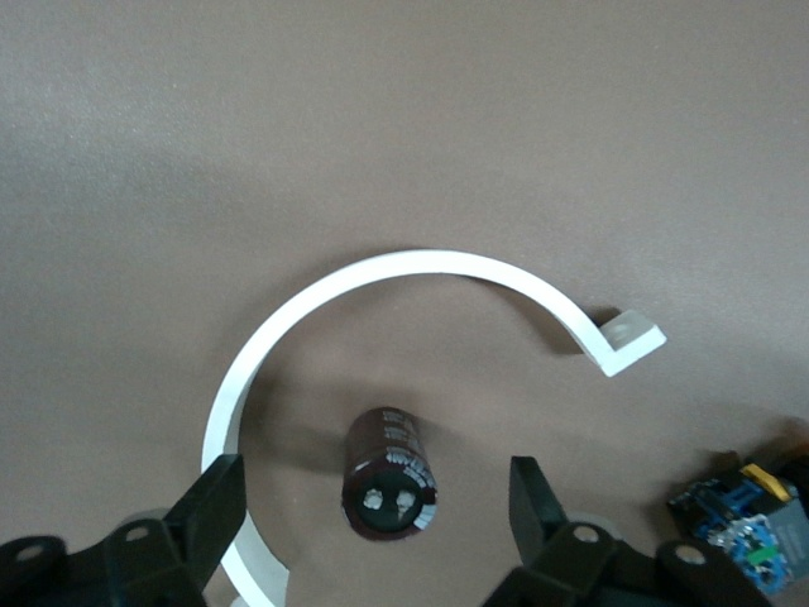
> If the image is read out row by row starting from the top, is the capacitor reached before the white curved strip?
no
> Would the white curved strip have a smaller row number than the capacitor in an image array where row 0 is the top?
yes
